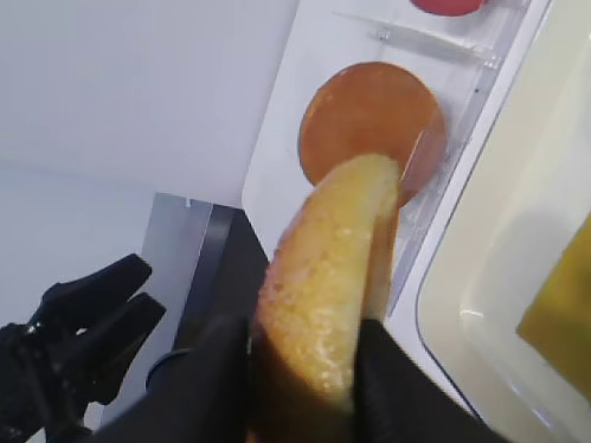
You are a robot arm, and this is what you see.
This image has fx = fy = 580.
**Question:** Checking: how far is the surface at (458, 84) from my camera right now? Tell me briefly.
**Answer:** Around 384 millimeters.

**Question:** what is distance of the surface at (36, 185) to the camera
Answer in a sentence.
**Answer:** Its depth is about 1137 millimeters.

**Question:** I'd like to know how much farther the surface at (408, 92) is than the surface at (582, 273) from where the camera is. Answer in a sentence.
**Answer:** I'd say 155 millimeters.

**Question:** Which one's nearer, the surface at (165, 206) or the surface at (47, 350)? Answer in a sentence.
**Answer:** The surface at (47, 350) is nearer.

